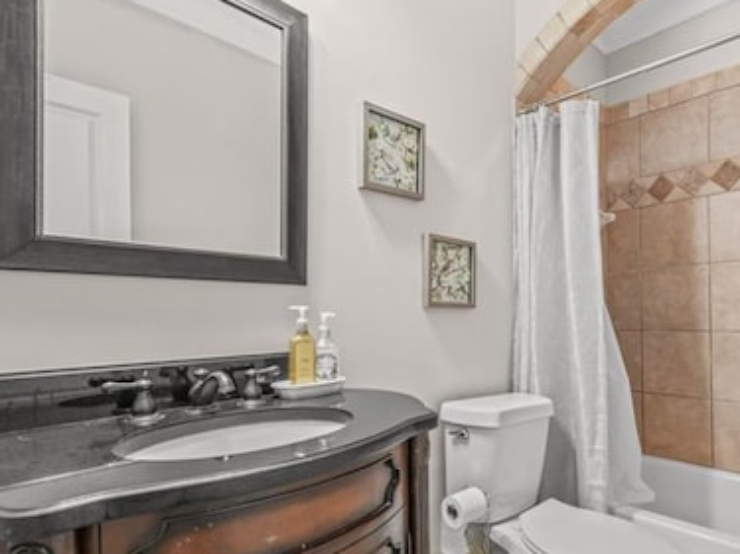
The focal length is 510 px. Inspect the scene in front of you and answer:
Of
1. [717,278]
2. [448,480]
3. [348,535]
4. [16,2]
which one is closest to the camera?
[348,535]

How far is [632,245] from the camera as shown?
2.50 m

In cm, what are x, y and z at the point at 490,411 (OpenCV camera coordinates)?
(39, 43, 154)

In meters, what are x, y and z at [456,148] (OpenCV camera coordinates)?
(0.33, -0.46, 1.85)

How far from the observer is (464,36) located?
1.92 metres

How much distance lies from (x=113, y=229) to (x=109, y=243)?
0.03 m

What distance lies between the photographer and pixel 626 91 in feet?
8.54

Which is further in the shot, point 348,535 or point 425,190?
point 425,190

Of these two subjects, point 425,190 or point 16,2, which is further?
point 425,190

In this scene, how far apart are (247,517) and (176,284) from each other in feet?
2.26

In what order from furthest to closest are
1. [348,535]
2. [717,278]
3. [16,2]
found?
[717,278]
[16,2]
[348,535]

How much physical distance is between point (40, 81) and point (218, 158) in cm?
35

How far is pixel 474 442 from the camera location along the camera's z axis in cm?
157

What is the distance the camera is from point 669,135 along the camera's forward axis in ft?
7.85

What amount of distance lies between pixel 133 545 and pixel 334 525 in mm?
278

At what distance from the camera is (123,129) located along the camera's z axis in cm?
123

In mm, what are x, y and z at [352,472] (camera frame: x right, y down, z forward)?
(-22, 315, 813)

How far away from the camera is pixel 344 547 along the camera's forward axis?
798 millimetres

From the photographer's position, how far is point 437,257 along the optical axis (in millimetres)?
1726

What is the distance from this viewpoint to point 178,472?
0.67m

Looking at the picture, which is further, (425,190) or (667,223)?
(667,223)

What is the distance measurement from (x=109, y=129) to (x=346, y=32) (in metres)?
0.73

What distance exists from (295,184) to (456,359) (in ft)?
2.69
